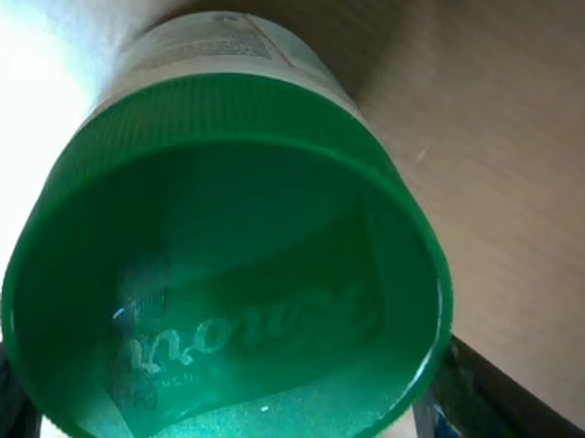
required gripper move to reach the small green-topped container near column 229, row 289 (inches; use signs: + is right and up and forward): (0.1, 0.9, -0.3)
